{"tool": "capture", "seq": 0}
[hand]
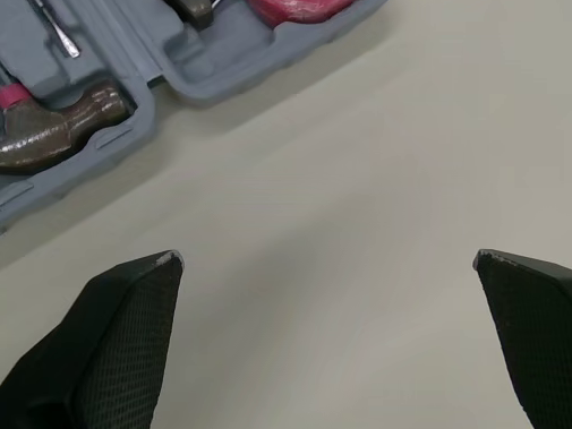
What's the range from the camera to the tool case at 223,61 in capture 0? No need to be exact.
20 centimetres
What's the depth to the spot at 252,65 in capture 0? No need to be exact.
19 centimetres
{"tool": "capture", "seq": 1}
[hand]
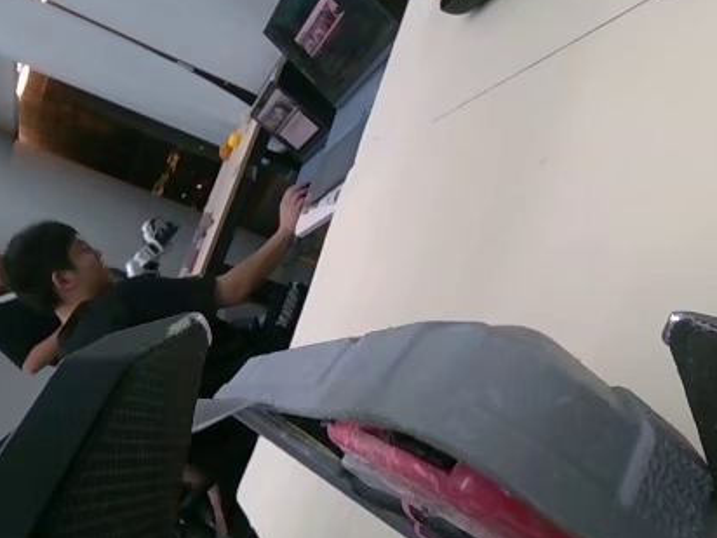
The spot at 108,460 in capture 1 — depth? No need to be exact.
7 centimetres
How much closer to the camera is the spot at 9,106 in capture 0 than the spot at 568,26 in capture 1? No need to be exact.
20 centimetres
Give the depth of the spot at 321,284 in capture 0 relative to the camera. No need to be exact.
19 centimetres
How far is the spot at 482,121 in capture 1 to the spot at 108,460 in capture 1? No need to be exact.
42 centimetres
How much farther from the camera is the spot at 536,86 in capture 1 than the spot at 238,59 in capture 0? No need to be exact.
19 centimetres
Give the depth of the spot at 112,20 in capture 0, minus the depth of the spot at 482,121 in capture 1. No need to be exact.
-27 centimetres
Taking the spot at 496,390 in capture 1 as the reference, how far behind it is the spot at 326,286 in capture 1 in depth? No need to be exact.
65 centimetres
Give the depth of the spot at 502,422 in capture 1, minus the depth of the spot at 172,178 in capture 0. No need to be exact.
-12 centimetres
